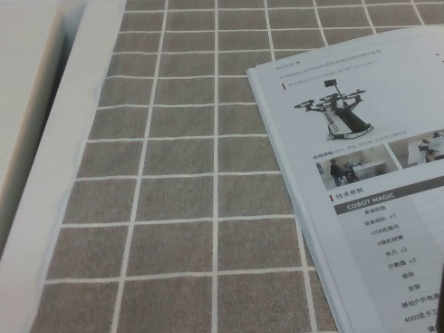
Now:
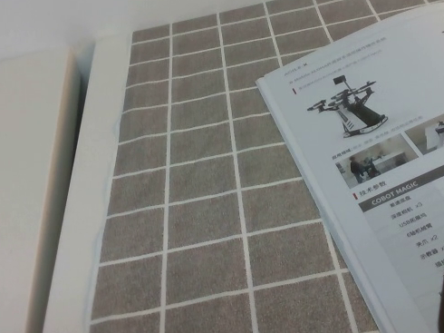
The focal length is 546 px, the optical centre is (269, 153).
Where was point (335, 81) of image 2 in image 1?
[326, 83]
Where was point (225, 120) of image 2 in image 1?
[210, 103]
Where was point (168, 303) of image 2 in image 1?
[128, 274]
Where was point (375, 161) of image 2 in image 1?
[355, 168]
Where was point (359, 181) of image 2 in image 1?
[337, 183]
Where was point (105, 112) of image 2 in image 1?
[88, 75]
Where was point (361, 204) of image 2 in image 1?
[336, 207]
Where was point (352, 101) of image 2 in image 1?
[340, 105]
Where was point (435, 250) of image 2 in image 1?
[403, 262]
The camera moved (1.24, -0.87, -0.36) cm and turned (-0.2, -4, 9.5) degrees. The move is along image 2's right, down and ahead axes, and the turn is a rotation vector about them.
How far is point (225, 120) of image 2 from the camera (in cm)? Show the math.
Match in image 1: (210, 103)
Lens distortion: small
Corrected for the turn = (210, 103) rotated by (0.2, 4, -9.5) degrees = (241, 109)
Parallax in x = 241 - 225 = 16 px
Pixels from centre = 241 - 269 = -28 px
Depth = (focal length * move right - pixels from centre * move ahead) / parallax = (546 * 1.24 - (-28) * (-0.36)) / 16 = (677.04 - 10.08) / 16 = 666.96 / 16 = 41.7 cm
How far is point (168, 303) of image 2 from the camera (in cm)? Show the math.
Match in image 1: (128, 274)
Lens distortion: small
Corrected for the turn = (128, 274) rotated by (0.2, 4, -9.5) degrees = (189, 288)
Parallax in x = 189 - 168 = 21 px
Pixels from centre = 189 - 269 = -80 px
Depth = (focal length * move right - pixels from centre * move ahead) / parallax = (546 * 1.24 - (-80) * (-0.36)) / 21 = (677.04 - 28.8) / 21 = 648.24 / 21 = 30.9 cm
